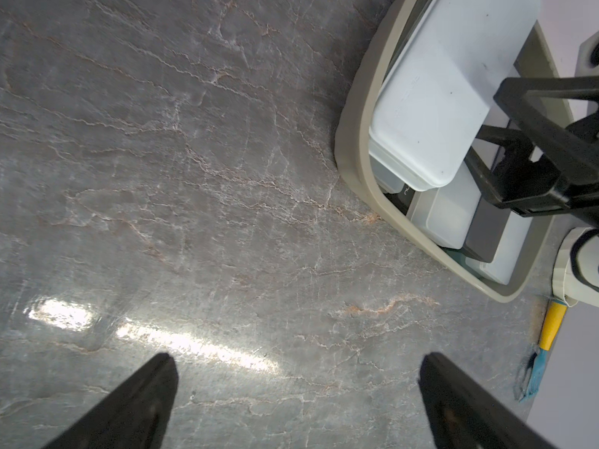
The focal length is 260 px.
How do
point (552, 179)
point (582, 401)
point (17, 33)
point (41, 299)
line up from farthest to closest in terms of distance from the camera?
1. point (582, 401)
2. point (552, 179)
3. point (41, 299)
4. point (17, 33)

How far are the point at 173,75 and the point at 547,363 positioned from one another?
89.8 cm

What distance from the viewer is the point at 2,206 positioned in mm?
150

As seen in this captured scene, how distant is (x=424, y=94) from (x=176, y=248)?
0.230 metres

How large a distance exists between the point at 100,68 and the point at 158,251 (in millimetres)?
121

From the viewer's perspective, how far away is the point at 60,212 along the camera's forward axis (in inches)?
6.43

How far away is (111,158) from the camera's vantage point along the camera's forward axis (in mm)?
172

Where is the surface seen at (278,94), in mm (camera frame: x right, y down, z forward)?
(-18, -106, 220)

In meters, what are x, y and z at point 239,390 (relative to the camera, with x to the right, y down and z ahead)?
(-0.057, 0.148, 0.244)

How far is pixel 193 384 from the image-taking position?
22.2cm

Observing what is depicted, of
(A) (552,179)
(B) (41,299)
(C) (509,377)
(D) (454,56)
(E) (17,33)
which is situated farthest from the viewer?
(C) (509,377)

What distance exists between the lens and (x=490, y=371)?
484mm

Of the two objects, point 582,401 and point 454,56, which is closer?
point 454,56

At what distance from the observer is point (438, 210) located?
0.845 ft

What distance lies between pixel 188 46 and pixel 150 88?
0.040 m

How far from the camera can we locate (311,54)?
0.229m

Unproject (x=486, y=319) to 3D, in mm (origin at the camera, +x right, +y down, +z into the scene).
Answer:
(320, 153, 450)

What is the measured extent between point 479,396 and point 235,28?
9.66 inches

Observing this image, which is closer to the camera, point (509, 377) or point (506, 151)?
point (506, 151)

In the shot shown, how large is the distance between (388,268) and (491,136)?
0.162 meters

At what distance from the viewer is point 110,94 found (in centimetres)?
16.7

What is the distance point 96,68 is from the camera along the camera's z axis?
6.35 inches

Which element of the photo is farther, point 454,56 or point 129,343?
point 454,56
